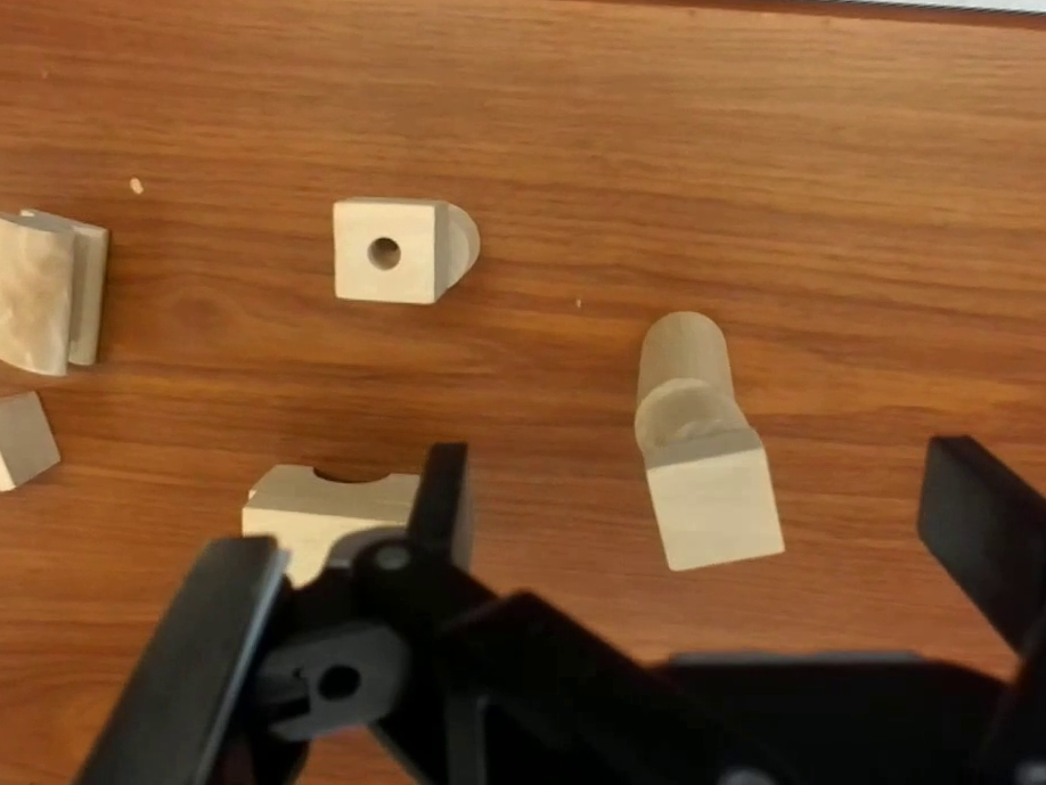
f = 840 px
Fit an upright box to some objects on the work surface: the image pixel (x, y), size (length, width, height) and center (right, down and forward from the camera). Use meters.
1. wooden peg block: [712, 497], [0.047, 0.032, 0.110], [0.052, 0.007, 0.260] m
2. wooden block with hole: [386, 250], [0.038, 0.029, 0.060], [-0.034, -0.050, 0.281] m

